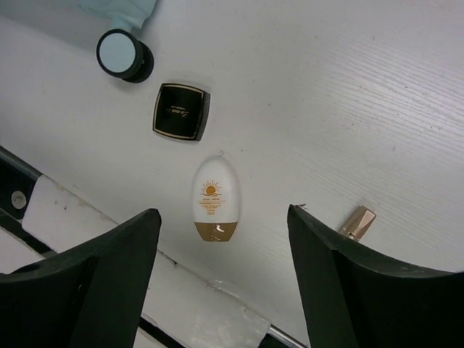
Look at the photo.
The compact at pixel (181, 111) is positioned to the gripper's left.
To line the gripper up with the bottle at pixel (216, 199), it needs to move 1.4 centimetres to the left.
Taken left-right from the claw, the gold tube at pixel (357, 222) is located 13.9 centimetres to the right.
For the fingertips to be even with the compact at pixel (181, 111), the arm must advance 20.6 centimetres.
To be level with the gold tube at pixel (357, 222), the gripper must still advance 7.7 centimetres.
